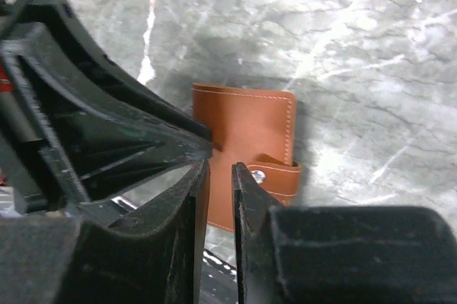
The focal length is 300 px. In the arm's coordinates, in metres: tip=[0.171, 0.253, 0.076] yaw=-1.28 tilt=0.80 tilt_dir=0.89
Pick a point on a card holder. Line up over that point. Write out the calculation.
Card holder: at (250, 122)
Where the gripper would land: (264, 141)
Gap right in the image ≈ -0.009 m
Gap up in the image ≈ 0.011 m
Image right, in the arm's axes = (cos(yaw), sin(yaw)) = (cos(-1.28), sin(-1.28)) = (0.287, -0.958)
Image up, in the arm's axes = (-sin(yaw), cos(yaw)) = (0.958, 0.287)
Move = gap right * image right + gap up * image up = -0.009 * (0.287, -0.958) + 0.011 * (0.958, 0.287) = (0.008, 0.012) m
New position = tip + move = (0.171, 0.253) + (0.008, 0.012) = (0.179, 0.265) m
Distance to move = sqrt(0.008^2 + 0.012^2) = 0.014 m
Already lined up (within 0.02 m)? 0.014 < 0.02, so yes
